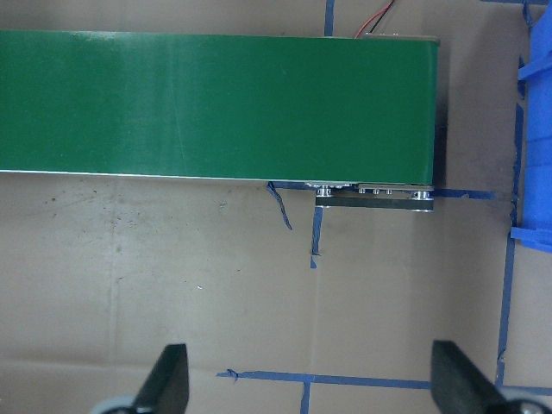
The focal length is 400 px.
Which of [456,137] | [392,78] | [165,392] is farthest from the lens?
[456,137]

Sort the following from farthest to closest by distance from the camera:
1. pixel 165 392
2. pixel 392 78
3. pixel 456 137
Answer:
1. pixel 456 137
2. pixel 392 78
3. pixel 165 392

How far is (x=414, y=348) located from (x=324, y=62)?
1.166ft

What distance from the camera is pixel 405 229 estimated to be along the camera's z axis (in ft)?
1.612

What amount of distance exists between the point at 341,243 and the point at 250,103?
201 mm

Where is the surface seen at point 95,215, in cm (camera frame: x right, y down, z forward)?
(-22.6, 1.0, 49.7)

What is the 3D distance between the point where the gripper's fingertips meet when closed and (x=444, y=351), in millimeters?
52

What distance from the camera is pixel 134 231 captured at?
1.631 feet

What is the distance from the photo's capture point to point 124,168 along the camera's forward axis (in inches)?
16.69

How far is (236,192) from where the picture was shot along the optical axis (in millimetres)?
494

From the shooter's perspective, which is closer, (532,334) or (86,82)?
(86,82)

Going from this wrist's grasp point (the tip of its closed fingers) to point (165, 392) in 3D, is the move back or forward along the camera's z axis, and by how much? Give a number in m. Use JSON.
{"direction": "back", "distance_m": 0.042}

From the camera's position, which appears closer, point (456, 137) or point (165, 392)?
point (165, 392)

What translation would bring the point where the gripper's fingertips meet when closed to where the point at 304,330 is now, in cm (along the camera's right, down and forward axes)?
(2.1, 9.6, 33.7)

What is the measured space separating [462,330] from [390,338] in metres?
0.089

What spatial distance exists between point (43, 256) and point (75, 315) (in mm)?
83

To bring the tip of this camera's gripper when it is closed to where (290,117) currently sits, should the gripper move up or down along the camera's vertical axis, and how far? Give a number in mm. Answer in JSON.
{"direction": "up", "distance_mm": 151}

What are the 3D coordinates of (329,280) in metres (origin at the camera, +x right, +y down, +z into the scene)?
(0.064, 0.091, 0.495)

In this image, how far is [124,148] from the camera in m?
0.423

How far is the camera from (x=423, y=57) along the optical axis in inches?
16.32

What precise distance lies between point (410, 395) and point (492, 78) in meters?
0.401

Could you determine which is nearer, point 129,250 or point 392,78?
point 392,78

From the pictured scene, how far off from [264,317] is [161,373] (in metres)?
0.385

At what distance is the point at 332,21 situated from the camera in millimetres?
487

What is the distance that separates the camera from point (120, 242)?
1.634ft

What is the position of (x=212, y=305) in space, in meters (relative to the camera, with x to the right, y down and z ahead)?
(-0.081, 0.123, 0.498)

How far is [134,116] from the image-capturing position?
1.386ft
